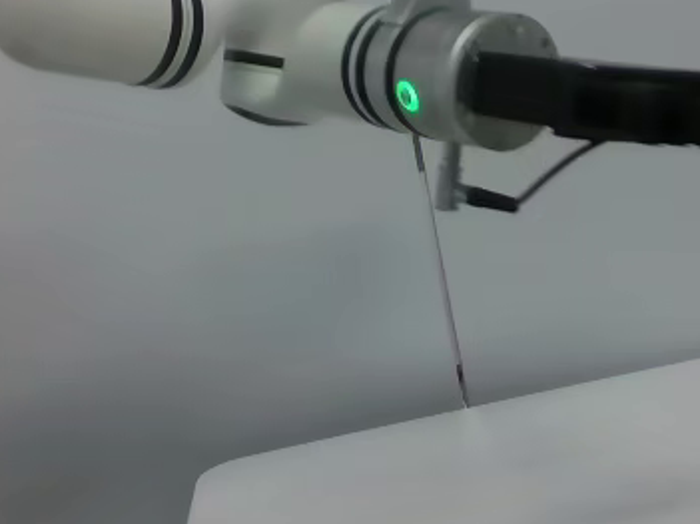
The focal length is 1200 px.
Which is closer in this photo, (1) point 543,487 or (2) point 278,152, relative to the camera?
(1) point 543,487

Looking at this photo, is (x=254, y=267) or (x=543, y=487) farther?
(x=254, y=267)

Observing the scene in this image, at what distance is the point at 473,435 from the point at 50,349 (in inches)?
11.22

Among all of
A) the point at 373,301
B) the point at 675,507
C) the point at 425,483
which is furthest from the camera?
the point at 373,301

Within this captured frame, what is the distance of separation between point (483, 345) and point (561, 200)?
0.11 metres

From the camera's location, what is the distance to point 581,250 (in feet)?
2.67

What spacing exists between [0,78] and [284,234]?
204 mm

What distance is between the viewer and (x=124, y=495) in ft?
2.77

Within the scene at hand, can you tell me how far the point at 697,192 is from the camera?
0.81 meters

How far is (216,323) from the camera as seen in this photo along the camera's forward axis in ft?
2.69

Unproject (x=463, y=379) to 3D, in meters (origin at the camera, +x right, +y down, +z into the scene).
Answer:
(0.078, 0.081, 0.834)

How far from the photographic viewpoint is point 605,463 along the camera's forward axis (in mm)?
692

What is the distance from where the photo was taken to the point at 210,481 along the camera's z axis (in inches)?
31.37

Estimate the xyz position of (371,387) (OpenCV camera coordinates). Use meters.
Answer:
(0.015, 0.086, 0.832)

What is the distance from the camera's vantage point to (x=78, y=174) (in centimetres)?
79.7

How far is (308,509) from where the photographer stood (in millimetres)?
718

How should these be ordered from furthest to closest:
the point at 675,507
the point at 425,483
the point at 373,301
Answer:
the point at 373,301, the point at 425,483, the point at 675,507

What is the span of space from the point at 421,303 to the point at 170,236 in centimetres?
17.3

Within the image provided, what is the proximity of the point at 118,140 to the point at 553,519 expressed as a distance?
368 millimetres

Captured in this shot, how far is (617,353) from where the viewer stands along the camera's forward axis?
831 millimetres

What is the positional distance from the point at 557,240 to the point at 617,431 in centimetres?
14.3

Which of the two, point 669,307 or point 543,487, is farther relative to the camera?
point 669,307

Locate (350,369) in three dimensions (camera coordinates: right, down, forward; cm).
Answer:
(0.0, 7.3, 82.9)
